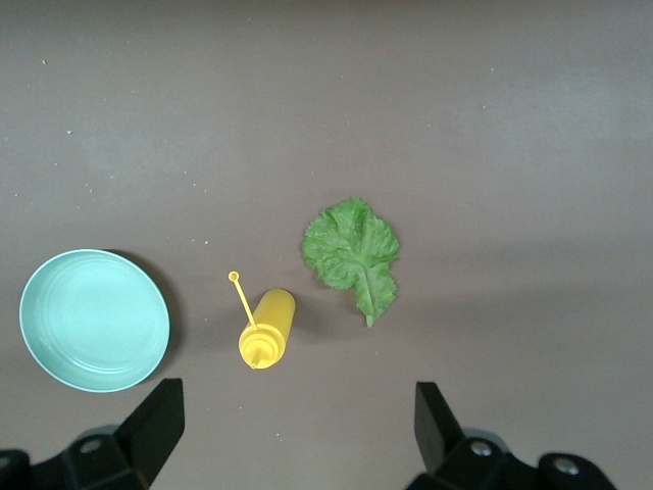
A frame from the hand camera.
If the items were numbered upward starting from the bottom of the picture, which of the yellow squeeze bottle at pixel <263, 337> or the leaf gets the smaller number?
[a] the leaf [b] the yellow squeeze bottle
[b] the yellow squeeze bottle
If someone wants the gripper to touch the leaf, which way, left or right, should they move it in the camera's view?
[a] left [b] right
[b] right
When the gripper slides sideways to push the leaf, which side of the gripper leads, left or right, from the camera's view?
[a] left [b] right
[b] right
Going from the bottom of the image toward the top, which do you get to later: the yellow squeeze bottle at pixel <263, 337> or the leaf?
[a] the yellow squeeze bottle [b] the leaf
[b] the leaf
